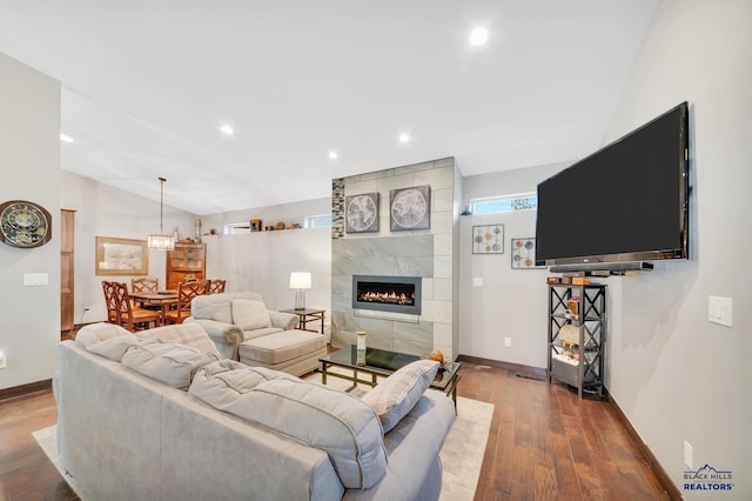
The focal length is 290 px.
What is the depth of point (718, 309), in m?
1.34
